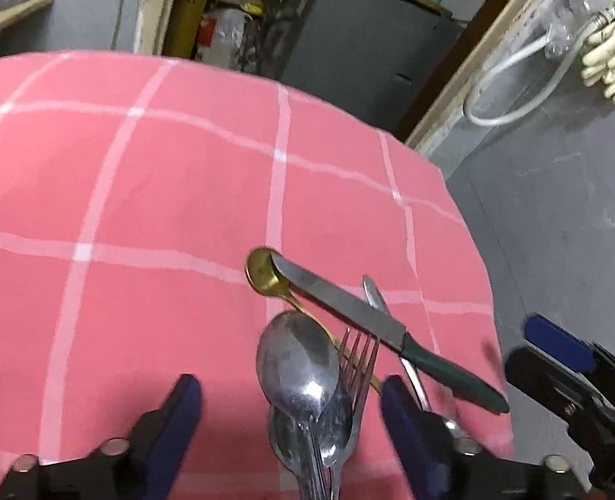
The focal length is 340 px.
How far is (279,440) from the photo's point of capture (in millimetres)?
130

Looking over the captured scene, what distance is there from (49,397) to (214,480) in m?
0.079

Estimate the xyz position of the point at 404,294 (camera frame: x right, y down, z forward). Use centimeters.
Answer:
(6.4, 2.9, 21.3)

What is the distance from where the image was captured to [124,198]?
6.31 inches

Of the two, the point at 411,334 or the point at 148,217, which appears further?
the point at 411,334

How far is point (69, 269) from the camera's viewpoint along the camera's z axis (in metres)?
0.131

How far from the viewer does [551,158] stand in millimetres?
560

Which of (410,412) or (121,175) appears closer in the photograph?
(410,412)

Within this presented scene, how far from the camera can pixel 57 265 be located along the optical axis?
129 mm

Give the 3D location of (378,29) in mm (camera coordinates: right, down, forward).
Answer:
(226, -701, 872)

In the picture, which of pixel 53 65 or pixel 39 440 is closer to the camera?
pixel 39 440

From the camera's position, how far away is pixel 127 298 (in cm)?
13.8

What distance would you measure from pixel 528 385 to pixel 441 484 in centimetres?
8.8

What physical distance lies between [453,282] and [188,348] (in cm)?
20.0

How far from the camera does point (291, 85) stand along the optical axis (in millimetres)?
1028

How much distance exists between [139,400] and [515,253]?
738 mm

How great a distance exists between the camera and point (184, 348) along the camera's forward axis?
5.44 inches

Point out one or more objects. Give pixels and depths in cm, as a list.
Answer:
- fork (359, 363): 17.0 cm
- pink checked tablecloth (80, 188): 15.1 cm
- gold spoon (265, 270): 17.9 cm
- green-handled knife (385, 330): 18.8 cm
